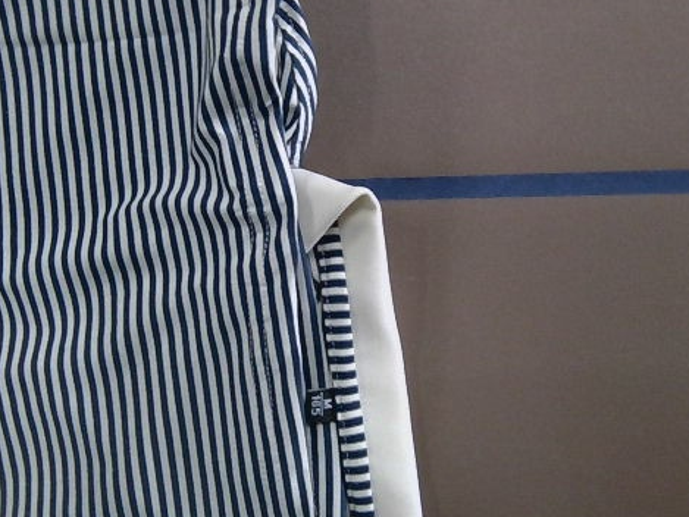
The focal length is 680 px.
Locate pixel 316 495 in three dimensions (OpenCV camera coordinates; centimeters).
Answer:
(-1.2, 10.0, 28.3)

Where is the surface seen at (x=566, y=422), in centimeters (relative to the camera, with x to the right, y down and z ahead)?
(9.5, 7.1, 29.4)

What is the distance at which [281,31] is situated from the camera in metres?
0.289

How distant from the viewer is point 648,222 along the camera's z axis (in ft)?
0.971

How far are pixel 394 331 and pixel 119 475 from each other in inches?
5.20

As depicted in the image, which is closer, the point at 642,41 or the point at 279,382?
the point at 279,382

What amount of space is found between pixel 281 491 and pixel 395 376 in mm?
68

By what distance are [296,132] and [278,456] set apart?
136mm

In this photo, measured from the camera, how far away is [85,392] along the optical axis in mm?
284

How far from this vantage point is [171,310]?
0.286 meters

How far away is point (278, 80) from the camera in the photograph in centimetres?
28.5

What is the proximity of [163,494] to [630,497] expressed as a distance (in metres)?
0.200

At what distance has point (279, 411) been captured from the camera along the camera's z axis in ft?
0.916

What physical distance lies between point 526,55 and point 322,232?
0.118m

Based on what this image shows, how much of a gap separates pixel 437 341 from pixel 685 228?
4.52 inches

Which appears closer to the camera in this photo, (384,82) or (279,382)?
(279,382)

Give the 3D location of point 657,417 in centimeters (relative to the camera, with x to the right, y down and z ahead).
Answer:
(13.3, 6.8, 29.3)

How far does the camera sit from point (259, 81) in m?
0.282

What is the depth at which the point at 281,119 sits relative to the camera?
0.284m

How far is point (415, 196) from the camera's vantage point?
298 mm
